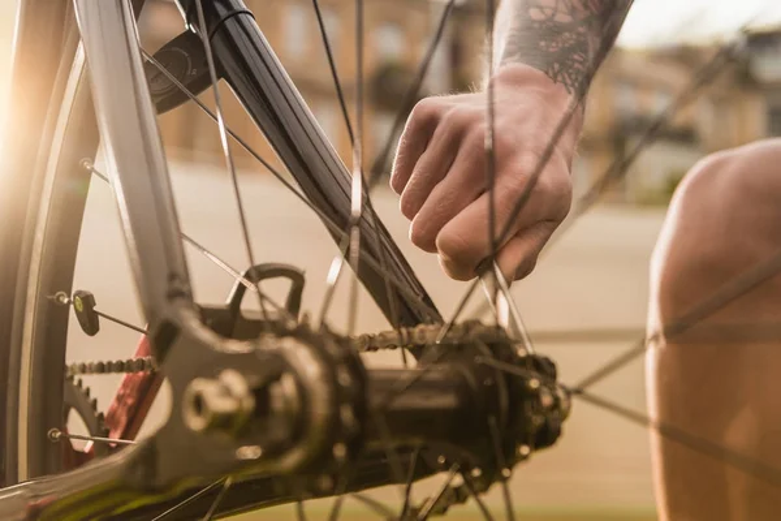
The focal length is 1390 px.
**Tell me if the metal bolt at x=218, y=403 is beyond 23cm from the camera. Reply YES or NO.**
YES

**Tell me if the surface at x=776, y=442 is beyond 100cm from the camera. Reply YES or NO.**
NO

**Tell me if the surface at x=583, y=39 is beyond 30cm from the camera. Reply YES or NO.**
YES

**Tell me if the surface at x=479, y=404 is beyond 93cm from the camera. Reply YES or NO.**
NO

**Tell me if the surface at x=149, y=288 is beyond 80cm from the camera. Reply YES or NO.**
NO

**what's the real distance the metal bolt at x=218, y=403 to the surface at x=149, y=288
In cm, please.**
roughly 8.2cm

